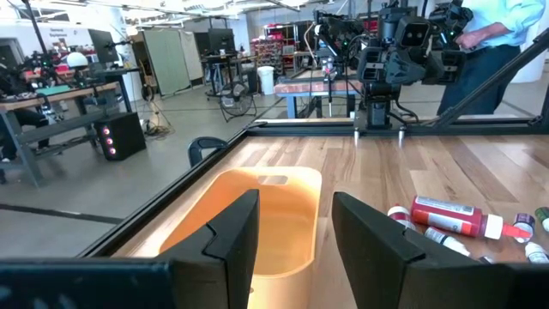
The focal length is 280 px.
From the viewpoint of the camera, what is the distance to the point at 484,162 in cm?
52.1

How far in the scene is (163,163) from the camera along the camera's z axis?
3.09m

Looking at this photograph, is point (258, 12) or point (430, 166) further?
point (258, 12)

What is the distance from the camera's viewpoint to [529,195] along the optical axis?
16.14 inches

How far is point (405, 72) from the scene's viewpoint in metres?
0.49

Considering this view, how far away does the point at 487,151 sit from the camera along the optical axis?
0.56m

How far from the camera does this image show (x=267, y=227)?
0.40 meters

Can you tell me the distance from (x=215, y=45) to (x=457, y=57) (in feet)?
14.84

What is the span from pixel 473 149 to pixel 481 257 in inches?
14.02

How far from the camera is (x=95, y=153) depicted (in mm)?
3707

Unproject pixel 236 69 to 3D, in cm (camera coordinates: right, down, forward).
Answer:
(-68.5, -151.6, 473.9)

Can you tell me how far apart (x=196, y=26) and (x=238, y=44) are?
0.76 meters

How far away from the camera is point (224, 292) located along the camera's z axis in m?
0.06

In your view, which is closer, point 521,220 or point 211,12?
point 521,220

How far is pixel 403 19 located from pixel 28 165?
3.59m

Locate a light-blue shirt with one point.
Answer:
[506,18]

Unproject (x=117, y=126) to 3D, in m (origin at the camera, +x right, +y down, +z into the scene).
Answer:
(-1.874, -0.371, 3.266)

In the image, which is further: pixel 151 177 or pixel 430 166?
pixel 151 177
